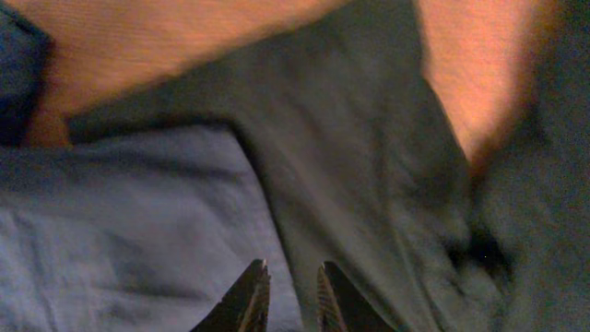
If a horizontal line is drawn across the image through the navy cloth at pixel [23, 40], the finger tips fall below it.
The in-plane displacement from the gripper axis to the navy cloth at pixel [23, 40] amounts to 9.5 in left and 2.5 in up.
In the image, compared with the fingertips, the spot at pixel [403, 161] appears higher.
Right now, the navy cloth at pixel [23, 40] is 13.0 in from the gripper tips.
